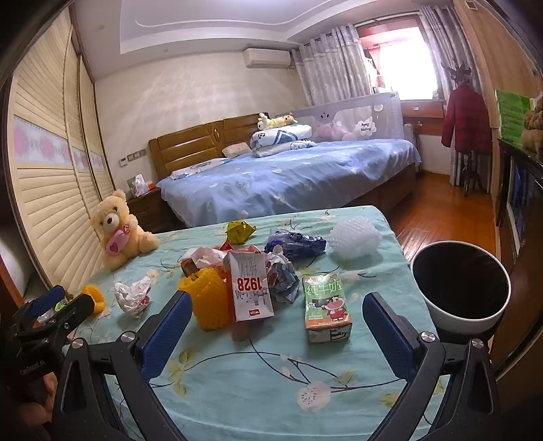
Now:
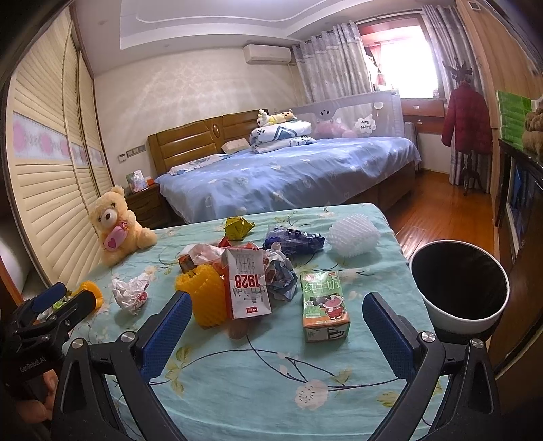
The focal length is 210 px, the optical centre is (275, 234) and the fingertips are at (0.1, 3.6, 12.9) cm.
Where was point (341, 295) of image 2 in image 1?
[343, 297]
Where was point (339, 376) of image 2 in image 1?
[341, 377]
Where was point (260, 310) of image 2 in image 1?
[262, 312]
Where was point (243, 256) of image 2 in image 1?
[245, 259]
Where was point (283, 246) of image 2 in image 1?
[285, 249]
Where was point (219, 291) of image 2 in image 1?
[222, 294]
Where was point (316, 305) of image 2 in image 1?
[318, 307]
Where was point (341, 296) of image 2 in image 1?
[343, 298]
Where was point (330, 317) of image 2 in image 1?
[332, 318]
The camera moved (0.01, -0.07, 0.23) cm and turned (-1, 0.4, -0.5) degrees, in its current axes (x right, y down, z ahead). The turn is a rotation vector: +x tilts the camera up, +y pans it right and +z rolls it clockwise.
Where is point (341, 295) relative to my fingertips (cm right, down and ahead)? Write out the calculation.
Same point in image 1: (343, 297)
Lens distortion: small
Corrected for the turn = (343, 297) rotated by (1, -0.4, 0.5) degrees = (341, 293)
Disparity in y = 293 - 295 = -2 px, too small to triangulate
Depth by eye ~ 21.1 cm
Right of the camera ~ 7.1 cm
Down from the camera ~ 6.5 cm
From the fingertips = (right, down, depth) - fingertips = (7.1, 6.5, 21.1) - (0.1, 3.6, 12.9) = (7.0, 2.9, 8.2) cm
If I closed now, would that point be between the fingertips? no
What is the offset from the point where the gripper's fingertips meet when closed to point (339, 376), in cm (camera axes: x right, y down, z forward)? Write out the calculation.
Same point in image 1: (341, 377)
Lens distortion: too large to triangulate
Depth by eye ~ 15.6 cm
Right of the camera ~ 6.0 cm
Down from the camera ~ 13.2 cm
From the fingertips = (right, down, depth) - fingertips = (6.0, 13.2, 15.6) - (0.1, 3.6, 12.9) = (5.9, 9.6, 2.7) cm
If I closed now, would that point be between the fingertips? no
